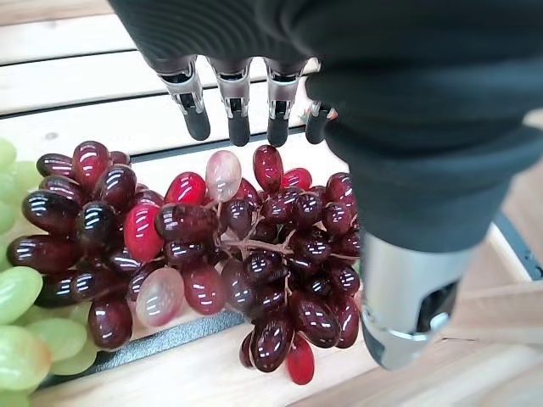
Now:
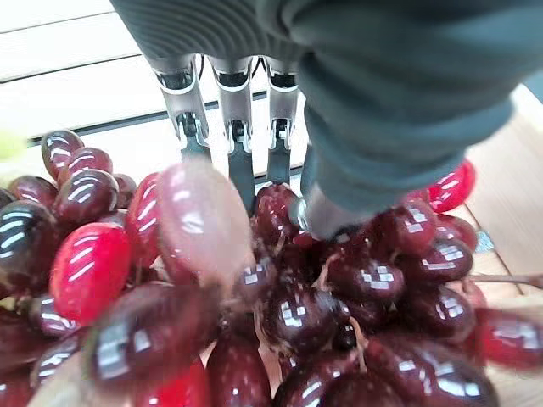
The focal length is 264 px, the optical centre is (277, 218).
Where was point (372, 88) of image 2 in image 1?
on the gripper
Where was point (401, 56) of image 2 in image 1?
on the gripper
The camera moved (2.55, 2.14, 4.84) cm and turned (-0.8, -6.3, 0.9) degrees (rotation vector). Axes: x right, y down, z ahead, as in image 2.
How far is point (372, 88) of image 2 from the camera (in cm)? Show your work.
Match in image 1: it moves with the camera, so can't triangulate
Depth by eye ≈ 5.1 cm
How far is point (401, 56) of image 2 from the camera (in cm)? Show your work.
Match in image 1: it moves with the camera, so can't triangulate
Depth by eye ≈ 4.4 cm
